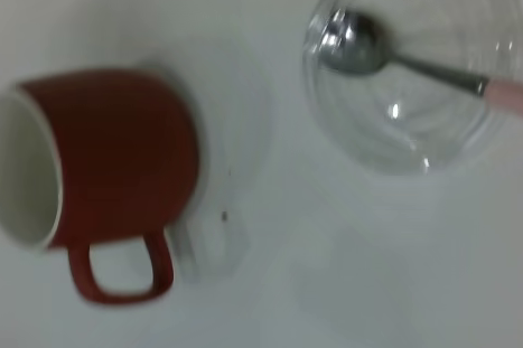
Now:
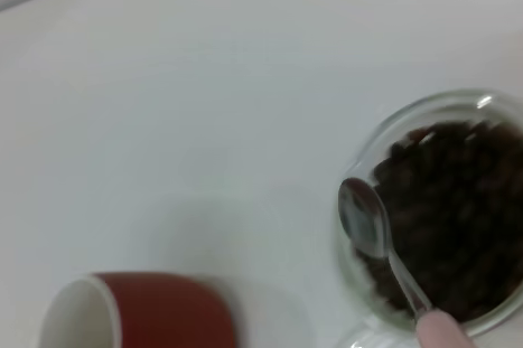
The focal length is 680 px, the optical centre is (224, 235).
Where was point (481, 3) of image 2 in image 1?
out of view
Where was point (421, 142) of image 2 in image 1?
out of view
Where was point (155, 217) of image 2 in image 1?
[66, 40]
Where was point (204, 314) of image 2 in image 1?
[141, 91]
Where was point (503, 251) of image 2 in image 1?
out of view
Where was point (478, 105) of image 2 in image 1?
out of view
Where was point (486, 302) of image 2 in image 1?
out of view
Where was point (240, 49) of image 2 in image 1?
out of view
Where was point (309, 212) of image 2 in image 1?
out of view
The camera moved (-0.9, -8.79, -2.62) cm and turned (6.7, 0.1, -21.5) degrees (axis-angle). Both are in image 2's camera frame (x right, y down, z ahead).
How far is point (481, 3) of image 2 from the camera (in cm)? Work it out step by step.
Match in image 1: out of view, so can't triangulate
Estimated depth ≈ 32.2 cm
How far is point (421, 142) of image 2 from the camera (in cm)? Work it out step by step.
Match in image 1: out of view, so can't triangulate
Estimated depth ≈ 25.4 cm
